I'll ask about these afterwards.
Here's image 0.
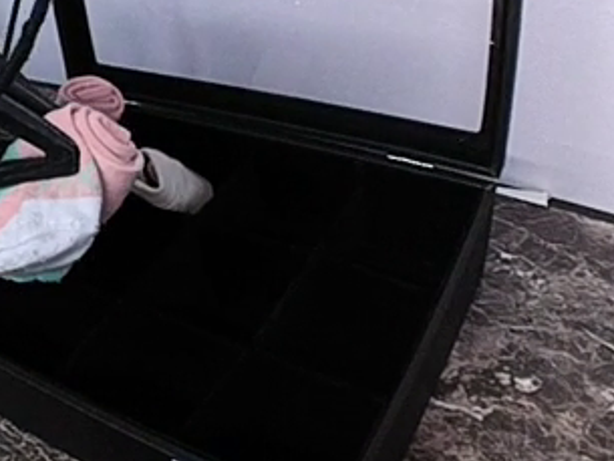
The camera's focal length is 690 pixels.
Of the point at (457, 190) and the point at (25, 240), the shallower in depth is the point at (25, 240).
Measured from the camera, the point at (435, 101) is 43.8 centimeters away.
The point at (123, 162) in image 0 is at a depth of 32.0 centimeters.
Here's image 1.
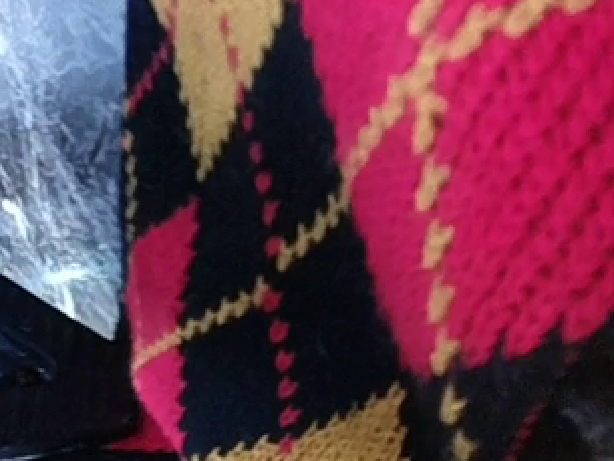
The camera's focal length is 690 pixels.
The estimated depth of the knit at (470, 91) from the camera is 4.7 centimeters.
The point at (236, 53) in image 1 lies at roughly 6.8 centimeters from the camera.
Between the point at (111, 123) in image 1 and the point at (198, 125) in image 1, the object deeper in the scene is the point at (111, 123) in image 1.
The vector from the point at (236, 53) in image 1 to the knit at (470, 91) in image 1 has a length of 2.9 centimeters.
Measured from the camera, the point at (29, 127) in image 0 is 29.8 centimeters away.
